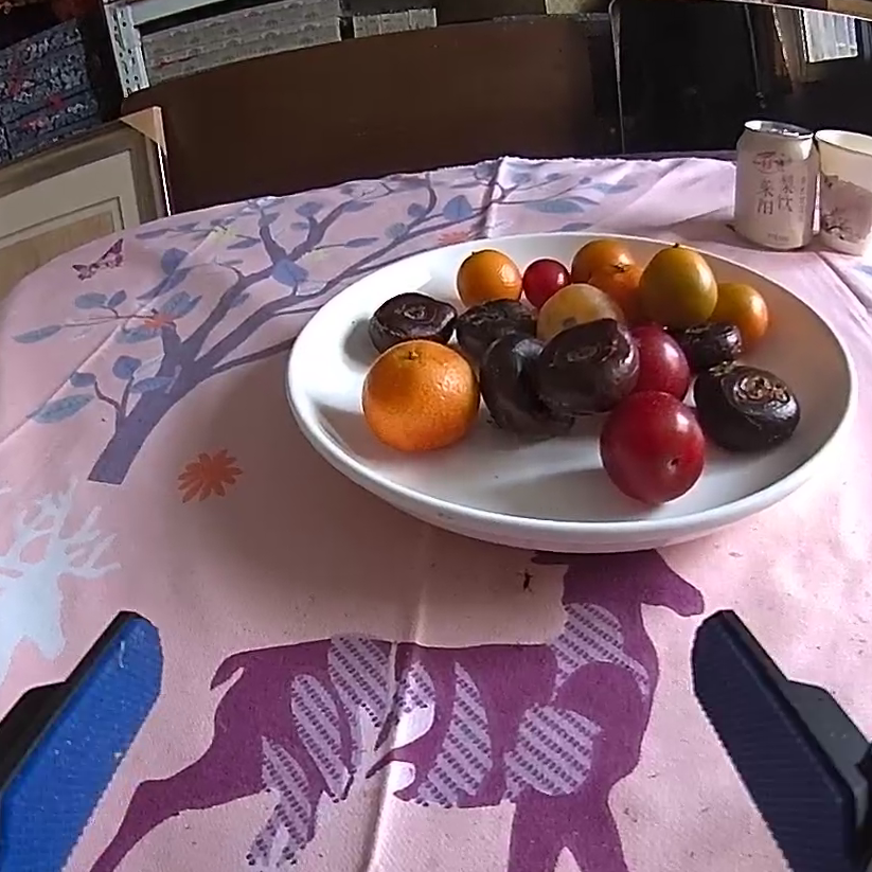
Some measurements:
Question: How wide do my fingers need to spread to hold the orange at pixel (x=420, y=388)?
Answer: 4.5 centimetres

Question: What's the spatial distance between the white plate at pixel (x=496, y=488) and the paper cup at pixel (x=860, y=167)?
Answer: 36.9 centimetres

Question: How far does the camera sit from the paper cup?
Answer: 35.7 centimetres

Question: Estimate the distance from the camera to the white plate.
Answer: 24.5 centimetres

